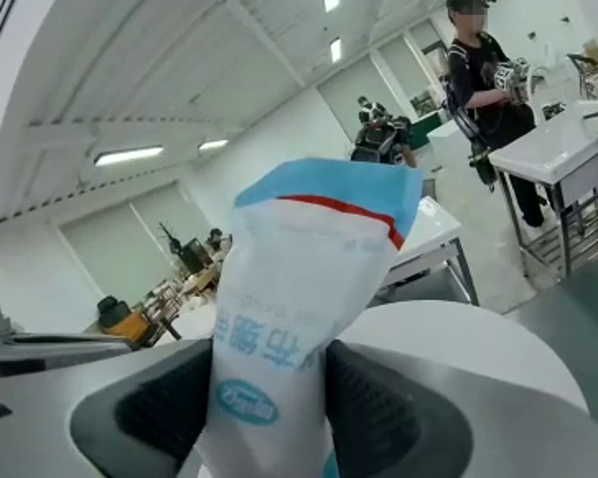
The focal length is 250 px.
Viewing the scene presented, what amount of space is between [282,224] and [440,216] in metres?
1.124

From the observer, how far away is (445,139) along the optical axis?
2989 millimetres

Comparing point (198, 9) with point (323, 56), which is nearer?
point (198, 9)

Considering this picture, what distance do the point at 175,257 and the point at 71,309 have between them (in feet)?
8.434

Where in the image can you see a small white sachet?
[289,307]

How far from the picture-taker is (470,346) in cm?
32.0

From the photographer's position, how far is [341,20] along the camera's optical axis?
11.798 ft

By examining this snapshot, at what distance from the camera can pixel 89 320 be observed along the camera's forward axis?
3143 millimetres

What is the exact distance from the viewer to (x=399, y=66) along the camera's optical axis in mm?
5064

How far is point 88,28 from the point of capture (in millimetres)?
1126

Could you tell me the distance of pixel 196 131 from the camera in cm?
446.3

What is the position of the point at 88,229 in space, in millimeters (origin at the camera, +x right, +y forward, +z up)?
(-3895, 3710, 108)

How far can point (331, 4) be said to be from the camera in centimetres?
234.4

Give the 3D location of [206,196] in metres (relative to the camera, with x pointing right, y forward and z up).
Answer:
(-2.323, 5.979, 1.052)

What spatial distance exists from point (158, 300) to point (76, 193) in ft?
8.487

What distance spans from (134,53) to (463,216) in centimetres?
372.2

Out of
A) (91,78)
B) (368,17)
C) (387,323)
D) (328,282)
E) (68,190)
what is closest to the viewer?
(328,282)
